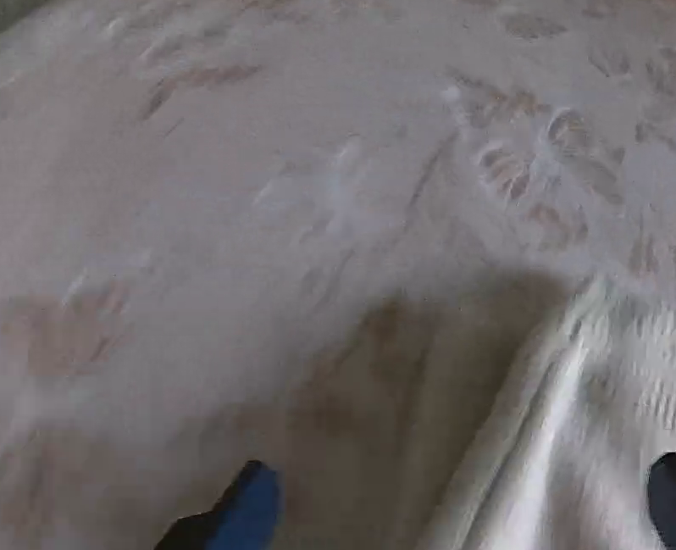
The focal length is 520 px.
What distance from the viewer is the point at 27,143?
0.888ft

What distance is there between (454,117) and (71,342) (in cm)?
25.7

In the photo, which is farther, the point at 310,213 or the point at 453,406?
the point at 310,213

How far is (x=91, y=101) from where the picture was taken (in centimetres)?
29.5

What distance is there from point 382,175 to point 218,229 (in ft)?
0.306

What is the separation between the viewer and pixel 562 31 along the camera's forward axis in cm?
43.1

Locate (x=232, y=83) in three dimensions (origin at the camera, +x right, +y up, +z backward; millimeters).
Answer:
(-71, 120, -311)

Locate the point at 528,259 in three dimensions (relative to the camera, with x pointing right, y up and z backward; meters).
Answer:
(0.100, 0.009, -0.264)

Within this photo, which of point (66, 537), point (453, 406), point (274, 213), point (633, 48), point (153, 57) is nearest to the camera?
point (66, 537)

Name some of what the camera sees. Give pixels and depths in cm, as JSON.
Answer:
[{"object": "bed", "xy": [309, 122], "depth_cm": 29.7}]

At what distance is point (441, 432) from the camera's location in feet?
0.643

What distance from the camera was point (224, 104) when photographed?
0.978 ft

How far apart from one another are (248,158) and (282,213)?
0.145 ft

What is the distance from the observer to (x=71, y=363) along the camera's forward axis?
0.649 ft

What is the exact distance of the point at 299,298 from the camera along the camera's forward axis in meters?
0.228

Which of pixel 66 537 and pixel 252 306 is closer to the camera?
pixel 66 537

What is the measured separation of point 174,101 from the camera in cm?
29.6

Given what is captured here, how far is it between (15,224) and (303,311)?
0.531ft
